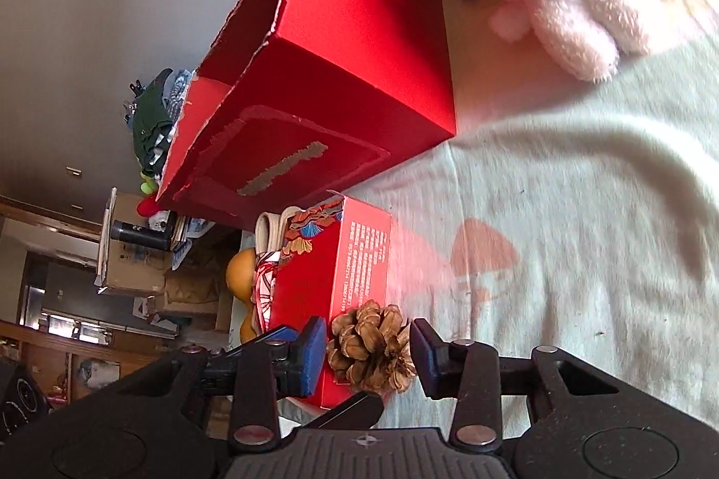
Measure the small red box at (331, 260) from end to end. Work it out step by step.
Actual span ~ 7.7 cm
Edge pixels: (326, 320), (337, 196)
Span in the image = sqrt((337 - 326)**2 + (320 - 196)**2) = 124 px
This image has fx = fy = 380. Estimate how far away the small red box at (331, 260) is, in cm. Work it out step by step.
Distance from the camera = focal length * actual span / span in the image = 380 * 7.7 / 124 = 23.6 cm
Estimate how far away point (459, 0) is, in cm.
25.5
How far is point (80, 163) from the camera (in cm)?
137.9
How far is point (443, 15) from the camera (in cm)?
26.7
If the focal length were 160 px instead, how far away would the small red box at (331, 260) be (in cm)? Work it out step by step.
Distance from the camera = focal length * actual span / span in the image = 160 * 7.7 / 124 = 9.9 cm
